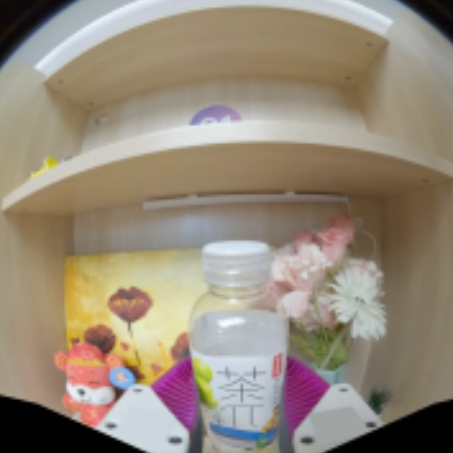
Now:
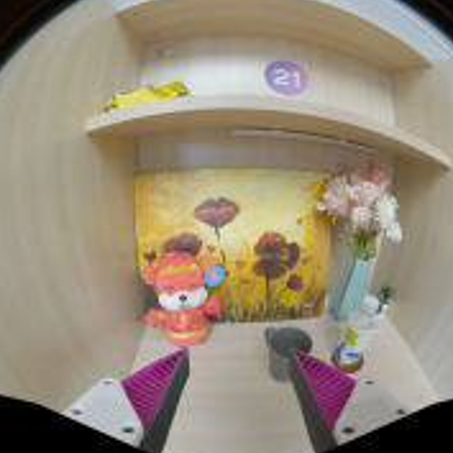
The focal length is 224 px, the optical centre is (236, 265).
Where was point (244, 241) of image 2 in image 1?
[159, 342]
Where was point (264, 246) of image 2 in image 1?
[183, 351]
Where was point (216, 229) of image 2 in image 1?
[128, 324]
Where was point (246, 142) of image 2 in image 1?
[167, 217]
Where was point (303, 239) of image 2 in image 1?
hidden
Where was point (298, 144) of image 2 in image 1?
[230, 211]
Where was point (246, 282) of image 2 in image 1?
hidden
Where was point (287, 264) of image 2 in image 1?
hidden
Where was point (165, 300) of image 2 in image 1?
[70, 390]
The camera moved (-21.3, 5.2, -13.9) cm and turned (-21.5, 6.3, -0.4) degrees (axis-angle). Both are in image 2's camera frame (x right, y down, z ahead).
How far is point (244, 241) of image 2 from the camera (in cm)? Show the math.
Match in image 1: (159, 342)
Lens distortion: too large to triangulate
Estimated depth ≈ 54.2 cm
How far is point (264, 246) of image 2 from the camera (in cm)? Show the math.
Match in image 1: (183, 351)
Lens distortion: too large to triangulate
Estimated depth ≈ 54.7 cm
